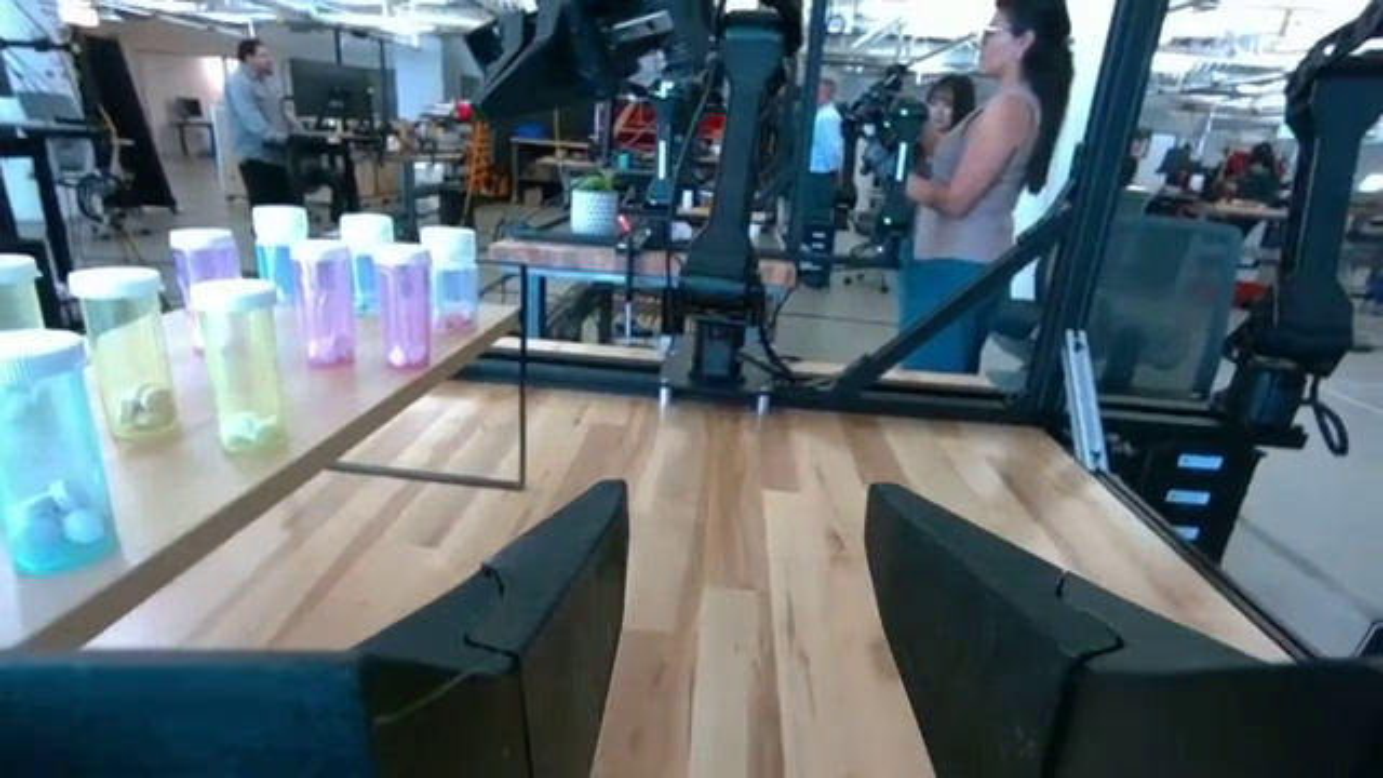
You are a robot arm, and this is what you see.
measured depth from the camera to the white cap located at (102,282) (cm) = 24.8
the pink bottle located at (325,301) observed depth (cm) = 35.0
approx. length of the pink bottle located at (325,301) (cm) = 6.3
